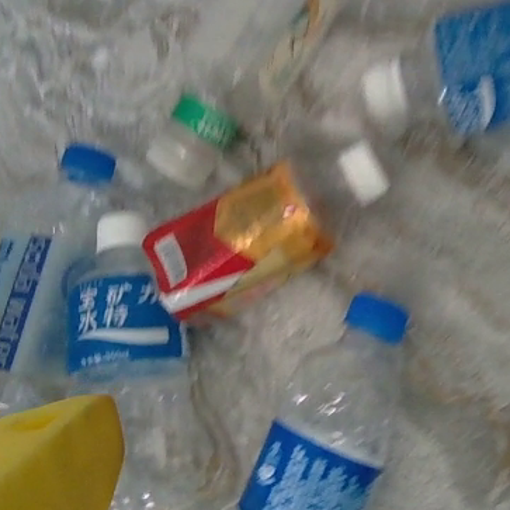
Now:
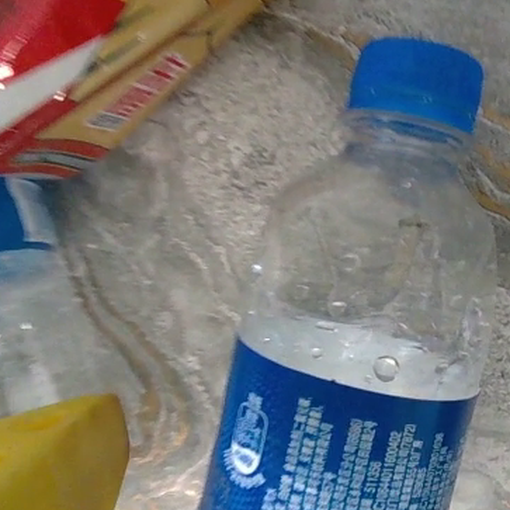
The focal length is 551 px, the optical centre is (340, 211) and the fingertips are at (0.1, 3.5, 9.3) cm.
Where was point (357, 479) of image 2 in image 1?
[313, 487]
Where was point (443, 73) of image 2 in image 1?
[387, 314]
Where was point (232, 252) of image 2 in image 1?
[278, 380]
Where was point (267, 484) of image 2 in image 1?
[275, 482]
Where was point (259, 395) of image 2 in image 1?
[280, 441]
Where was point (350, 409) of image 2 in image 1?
[317, 453]
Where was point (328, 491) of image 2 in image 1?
[300, 489]
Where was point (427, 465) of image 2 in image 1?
[347, 489]
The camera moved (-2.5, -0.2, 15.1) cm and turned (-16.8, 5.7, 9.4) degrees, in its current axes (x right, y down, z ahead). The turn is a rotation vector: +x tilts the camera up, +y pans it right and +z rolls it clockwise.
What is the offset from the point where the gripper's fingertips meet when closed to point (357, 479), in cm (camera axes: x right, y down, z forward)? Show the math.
In image 1: (313, 487)
Lens distortion: small
With the camera's turn undone = (313, 487) rotated by (16.8, -5.7, -9.4) degrees = (292, 313)
Disparity in y = 313 − 479 = -166 px
Pixels from centre = 313 − 211 = 102 px
Depth = (focal length × move down − pixels from centre × move ahead) / disparity = (551 × (-0.2) − 102 × 15.1) / (-166) = (-110.2 − 1540.2) / (-166) = -1650.4 / (-166) = 9.9 cm
Right of the camera = (x − centre x) × depth / focal length = (357 − 340) × 9.9 / 551 = 0.3 cm
Down from the camera = (y − centre y) × depth / focal length = (479 − 211) × 9.9 / 551 = 4.8 cm
Offset = (right, down, depth) − fingertips = (0.3, 4.8, 9.9) − (0.1, 3.5, 9.3) = (0.2, 1.3, 0.6) cm
Between the fingers? maybe
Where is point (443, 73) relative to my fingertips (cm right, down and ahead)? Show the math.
In image 1: (387, 314)
Lens distortion: small
With the camera's turn undone = (387, 314) rotated by (16.8, -5.7, -9.4) degrees = (334, 147)
Disparity in x = 334 − 443 = -109 px
Pixels from centre = 334 − 340 = -6 px
Depth = (focal length × move right − pixels from centre × move ahead) / disparity = (551 × (-2.5) − (-6) × 15.1) / (-109) = (-1377.5 − (-90.6)) / (-109) = -1286.9 / (-109) = 11.8 cm
Right of the camera = (x − centre x) × depth / focal length = (443 − 340) × 11.8 / 551 = 2.2 cm
Down from the camera = (y − centre y) × depth / focal length = (73 − 211) × 11.8 / 551 = -3.0 cm
Offset = (right, down, depth) − fingertips = (2.2, -3.0, 11.8) − (0.1, 3.5, 9.3) = (2.1, -6.5, 2.5) cm
Between the fingers? no
